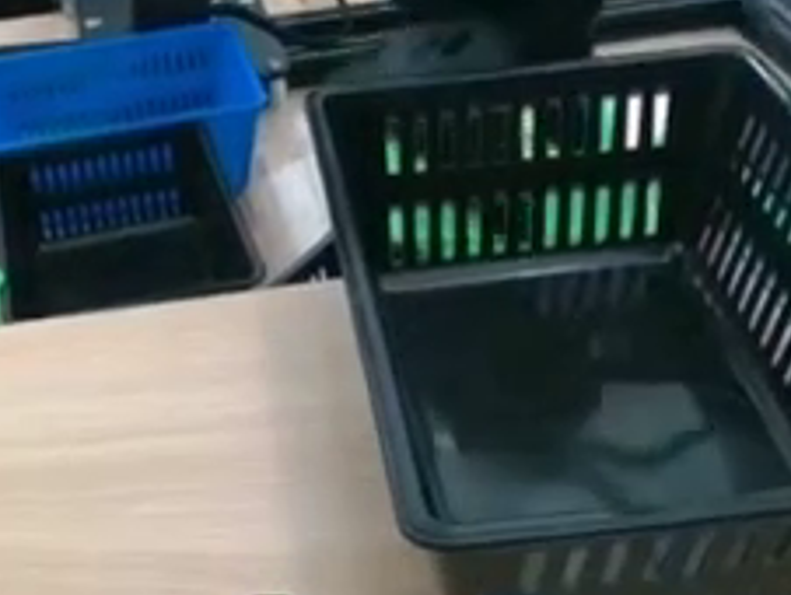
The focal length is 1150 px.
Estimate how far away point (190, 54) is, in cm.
72.2
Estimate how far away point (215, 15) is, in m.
0.740
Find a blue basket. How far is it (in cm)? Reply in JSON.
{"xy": [61, 96], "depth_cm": 71.5}
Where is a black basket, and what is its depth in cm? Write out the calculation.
Pixel: (113, 211)
Opposite edges: (2, 240), (234, 204)
Apparent size = √((234 - 2)² + (240 - 204)²) = 235 px
Actual size ≈ 12.4 cm
Distance from the camera = focal length · actual size / apparent size = 1150 · 12.4 / 235 = 60.7 cm
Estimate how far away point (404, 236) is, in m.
0.371
